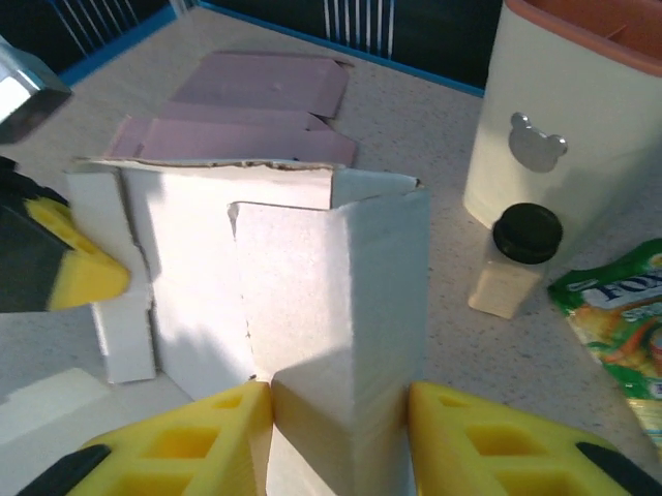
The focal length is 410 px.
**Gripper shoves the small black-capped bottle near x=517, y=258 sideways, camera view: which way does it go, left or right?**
Right

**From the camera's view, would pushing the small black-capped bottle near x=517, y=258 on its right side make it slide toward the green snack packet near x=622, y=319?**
No

